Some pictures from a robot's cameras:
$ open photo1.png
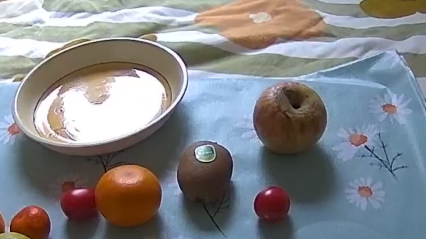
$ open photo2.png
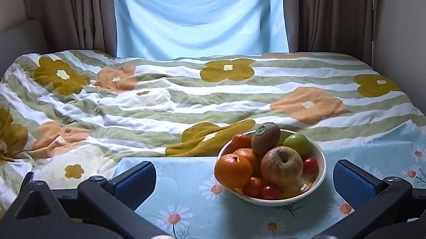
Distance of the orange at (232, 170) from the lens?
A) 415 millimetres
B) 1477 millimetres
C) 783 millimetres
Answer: A
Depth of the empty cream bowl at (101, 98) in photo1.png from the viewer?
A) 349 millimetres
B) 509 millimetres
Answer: B
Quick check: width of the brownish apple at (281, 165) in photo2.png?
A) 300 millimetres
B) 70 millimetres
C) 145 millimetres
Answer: B
